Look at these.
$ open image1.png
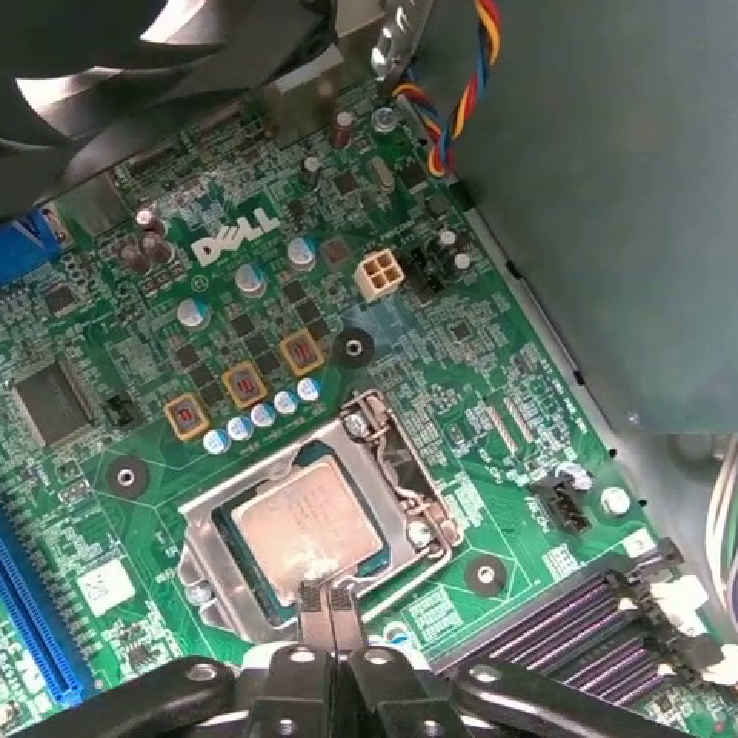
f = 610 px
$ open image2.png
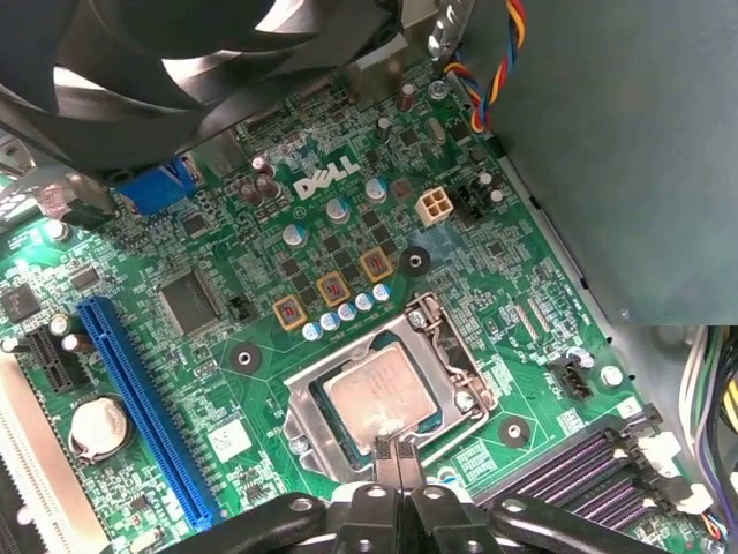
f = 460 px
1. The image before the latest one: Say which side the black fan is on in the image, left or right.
left
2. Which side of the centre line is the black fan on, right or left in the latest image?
left
